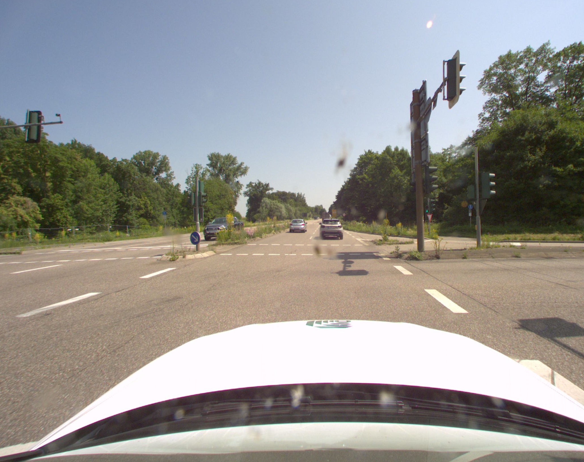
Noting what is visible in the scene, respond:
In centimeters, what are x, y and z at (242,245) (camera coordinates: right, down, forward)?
(-272, 80, 1651)

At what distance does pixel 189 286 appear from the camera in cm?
688

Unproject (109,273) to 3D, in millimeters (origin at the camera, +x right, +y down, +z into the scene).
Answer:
(-5451, 1257, 9201)

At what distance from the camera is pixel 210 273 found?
8436mm

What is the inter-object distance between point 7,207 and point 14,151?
713 inches

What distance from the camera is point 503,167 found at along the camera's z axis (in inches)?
894

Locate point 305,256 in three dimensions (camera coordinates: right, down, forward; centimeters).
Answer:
(66, 106, 1158)

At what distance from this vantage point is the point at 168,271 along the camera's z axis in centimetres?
900

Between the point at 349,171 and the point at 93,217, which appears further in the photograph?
the point at 93,217

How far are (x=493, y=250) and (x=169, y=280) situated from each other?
1185 centimetres

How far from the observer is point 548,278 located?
20.3ft

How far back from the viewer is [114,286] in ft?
23.8

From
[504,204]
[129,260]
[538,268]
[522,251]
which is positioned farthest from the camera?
[504,204]

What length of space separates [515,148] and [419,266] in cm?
2283

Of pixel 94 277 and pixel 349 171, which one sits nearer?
pixel 94 277

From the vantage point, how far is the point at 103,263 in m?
12.2

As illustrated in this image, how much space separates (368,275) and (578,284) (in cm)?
466

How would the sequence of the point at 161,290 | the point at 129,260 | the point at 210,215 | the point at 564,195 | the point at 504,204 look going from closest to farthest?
the point at 161,290 → the point at 129,260 → the point at 564,195 → the point at 504,204 → the point at 210,215

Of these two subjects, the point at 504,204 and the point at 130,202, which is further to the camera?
the point at 130,202

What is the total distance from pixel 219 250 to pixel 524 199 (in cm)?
2482

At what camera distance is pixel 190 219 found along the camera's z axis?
68.2m

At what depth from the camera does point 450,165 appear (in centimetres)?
4237

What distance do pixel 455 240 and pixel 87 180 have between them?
6357 centimetres
